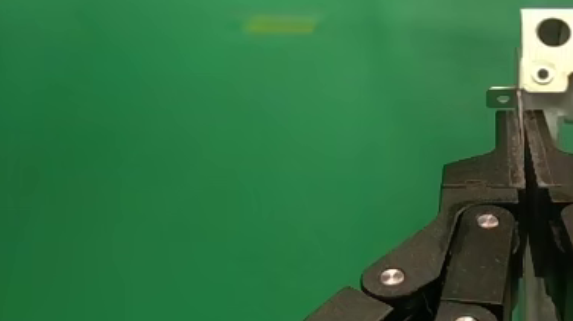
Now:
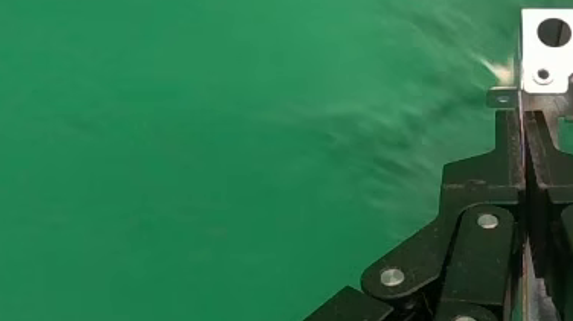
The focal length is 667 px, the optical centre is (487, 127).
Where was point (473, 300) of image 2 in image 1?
on the gripper
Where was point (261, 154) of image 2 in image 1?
out of view
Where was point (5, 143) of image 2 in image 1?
out of view
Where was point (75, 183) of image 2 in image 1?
out of view
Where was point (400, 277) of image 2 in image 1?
on the gripper
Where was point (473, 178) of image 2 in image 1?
on the gripper
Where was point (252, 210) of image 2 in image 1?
out of view
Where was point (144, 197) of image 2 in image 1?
out of view
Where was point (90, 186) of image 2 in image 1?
out of view
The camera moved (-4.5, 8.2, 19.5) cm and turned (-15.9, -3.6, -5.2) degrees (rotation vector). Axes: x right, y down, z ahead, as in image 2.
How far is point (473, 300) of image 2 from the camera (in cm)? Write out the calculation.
In image 1: it moves with the camera, so can't triangulate
Depth by eye ≈ 9.6 cm
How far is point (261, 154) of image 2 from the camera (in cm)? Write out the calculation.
In image 1: out of view, so can't triangulate
Depth by eye ≈ 20.4 cm
